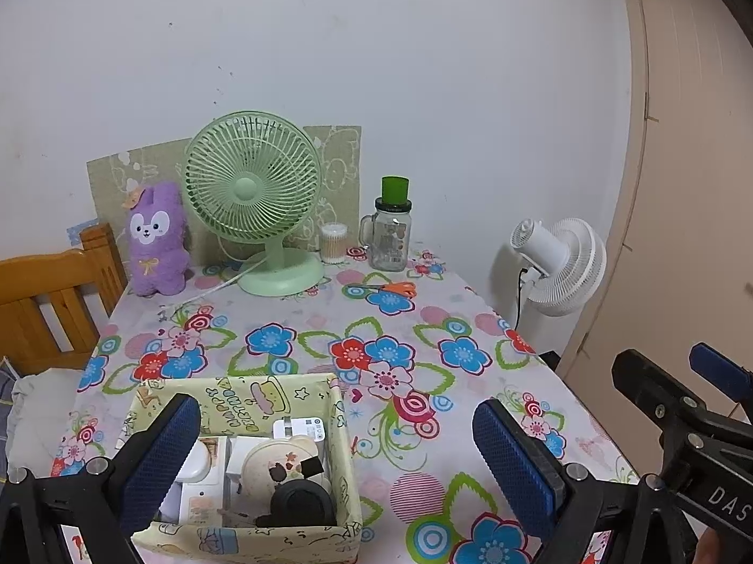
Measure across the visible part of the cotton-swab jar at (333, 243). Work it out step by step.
Actual span ≈ 8.7 cm
Endpoints: (332, 264), (334, 223)
Span in the image = √((334 - 332)² + (264 - 223)²) = 41 px
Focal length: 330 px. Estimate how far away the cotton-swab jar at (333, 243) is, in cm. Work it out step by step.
Distance from the camera = focal length · actual span / span in the image = 330 · 8.7 / 41 = 70.0 cm
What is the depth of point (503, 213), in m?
0.823
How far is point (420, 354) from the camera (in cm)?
45.7
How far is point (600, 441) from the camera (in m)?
0.292
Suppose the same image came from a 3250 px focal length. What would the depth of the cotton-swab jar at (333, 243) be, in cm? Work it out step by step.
Distance from the camera = focal length · actual span / span in the image = 3250 · 8.7 / 41 = 689.6 cm
